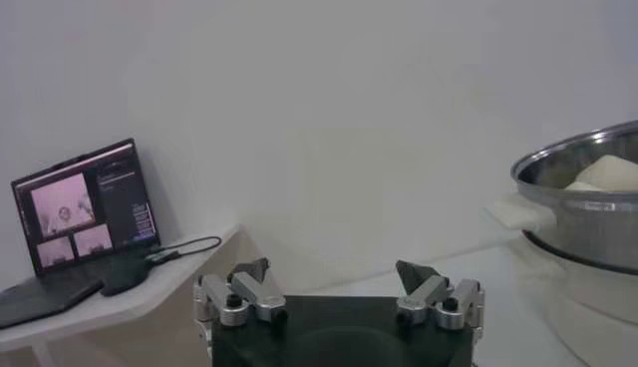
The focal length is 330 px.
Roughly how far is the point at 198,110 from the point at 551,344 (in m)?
0.750

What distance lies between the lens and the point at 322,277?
0.760m

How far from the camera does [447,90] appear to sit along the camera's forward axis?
2.142 ft

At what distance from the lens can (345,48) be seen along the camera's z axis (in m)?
0.667

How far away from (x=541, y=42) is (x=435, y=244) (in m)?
0.442

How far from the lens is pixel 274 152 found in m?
0.726

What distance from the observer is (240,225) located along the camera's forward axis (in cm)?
76.8

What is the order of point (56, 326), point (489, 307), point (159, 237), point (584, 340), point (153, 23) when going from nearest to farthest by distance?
point (584, 340), point (56, 326), point (489, 307), point (153, 23), point (159, 237)

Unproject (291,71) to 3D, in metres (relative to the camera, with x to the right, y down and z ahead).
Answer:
(-0.061, -0.239, 0.690)

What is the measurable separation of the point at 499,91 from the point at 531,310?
403 millimetres

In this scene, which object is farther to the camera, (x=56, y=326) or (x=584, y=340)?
(x=56, y=326)

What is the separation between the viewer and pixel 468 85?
2.118ft

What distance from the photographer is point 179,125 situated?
0.747 m

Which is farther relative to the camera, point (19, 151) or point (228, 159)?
point (19, 151)

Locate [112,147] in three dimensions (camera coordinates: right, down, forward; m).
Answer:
(-0.477, -0.087, 0.745)

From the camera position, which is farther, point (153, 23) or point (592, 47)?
point (153, 23)

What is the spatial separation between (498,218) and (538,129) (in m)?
0.395

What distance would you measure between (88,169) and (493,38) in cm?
91.9

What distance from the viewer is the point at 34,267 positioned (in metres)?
0.806

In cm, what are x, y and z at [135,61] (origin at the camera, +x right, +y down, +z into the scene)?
(-41.9, -27.9, 73.5)

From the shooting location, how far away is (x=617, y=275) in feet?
0.922

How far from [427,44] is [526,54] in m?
0.187

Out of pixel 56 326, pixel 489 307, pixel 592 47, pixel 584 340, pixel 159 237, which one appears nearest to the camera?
pixel 584 340
